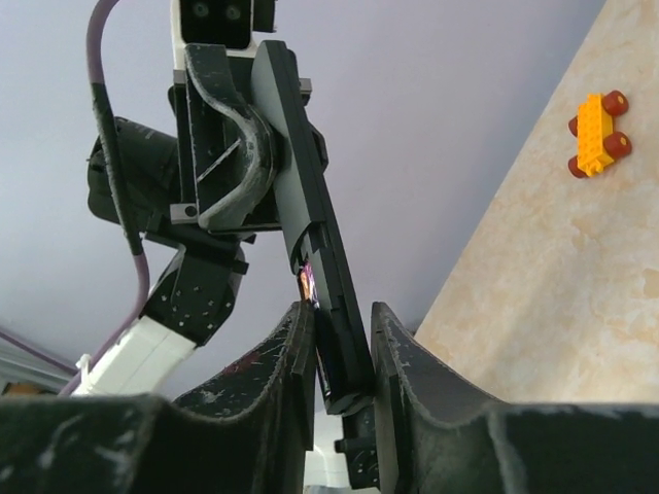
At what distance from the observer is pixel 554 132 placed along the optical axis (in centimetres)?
59.3

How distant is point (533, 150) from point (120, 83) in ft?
1.916

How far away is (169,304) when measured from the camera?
34.7 centimetres

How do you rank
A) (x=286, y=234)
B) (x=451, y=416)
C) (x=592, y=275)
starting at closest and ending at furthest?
(x=451, y=416)
(x=286, y=234)
(x=592, y=275)

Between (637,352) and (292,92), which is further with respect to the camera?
(637,352)

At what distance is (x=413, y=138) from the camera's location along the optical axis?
0.690m

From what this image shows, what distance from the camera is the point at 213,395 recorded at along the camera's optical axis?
0.075 meters

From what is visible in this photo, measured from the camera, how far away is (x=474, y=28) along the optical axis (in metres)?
0.655

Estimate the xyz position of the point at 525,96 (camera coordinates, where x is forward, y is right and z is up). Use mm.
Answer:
(690, 313, 240)

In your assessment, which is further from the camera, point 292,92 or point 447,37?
point 447,37

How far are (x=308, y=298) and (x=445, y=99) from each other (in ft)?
2.010

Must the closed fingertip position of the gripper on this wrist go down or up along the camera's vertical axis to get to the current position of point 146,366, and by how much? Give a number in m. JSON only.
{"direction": "down", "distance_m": 0.077}

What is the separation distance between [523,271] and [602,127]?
0.607ft

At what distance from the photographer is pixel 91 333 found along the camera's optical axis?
0.717 meters

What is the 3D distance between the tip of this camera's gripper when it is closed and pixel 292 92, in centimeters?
8.7

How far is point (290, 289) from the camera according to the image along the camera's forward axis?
0.734 metres

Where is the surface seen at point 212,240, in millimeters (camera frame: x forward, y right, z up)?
(341, -87, 5)

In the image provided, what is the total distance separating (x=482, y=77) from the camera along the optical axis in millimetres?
676

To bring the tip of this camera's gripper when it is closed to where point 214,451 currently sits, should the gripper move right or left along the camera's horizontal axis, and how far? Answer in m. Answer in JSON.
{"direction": "left", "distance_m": 0.017}

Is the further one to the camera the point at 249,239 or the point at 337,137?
the point at 337,137

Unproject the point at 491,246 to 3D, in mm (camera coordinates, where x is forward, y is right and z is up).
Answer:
(622, 231, 1)

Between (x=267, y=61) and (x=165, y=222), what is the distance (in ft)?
0.597

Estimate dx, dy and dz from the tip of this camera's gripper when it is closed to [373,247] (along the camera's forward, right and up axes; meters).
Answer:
(0.584, 0.068, 0.021)

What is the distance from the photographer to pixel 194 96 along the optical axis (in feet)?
0.782

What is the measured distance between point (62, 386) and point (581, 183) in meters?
0.793

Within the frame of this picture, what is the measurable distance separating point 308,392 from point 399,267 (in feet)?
2.098

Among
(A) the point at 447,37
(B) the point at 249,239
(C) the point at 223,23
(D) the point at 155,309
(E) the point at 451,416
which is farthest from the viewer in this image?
(A) the point at 447,37
